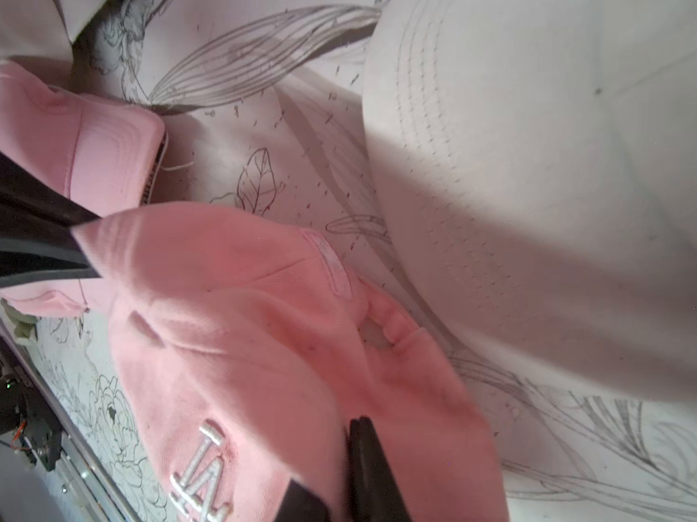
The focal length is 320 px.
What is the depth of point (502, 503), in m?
0.107
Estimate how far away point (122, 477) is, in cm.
31.5
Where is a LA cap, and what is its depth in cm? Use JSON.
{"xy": [263, 347], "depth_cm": 8.7}
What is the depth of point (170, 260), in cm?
10.1
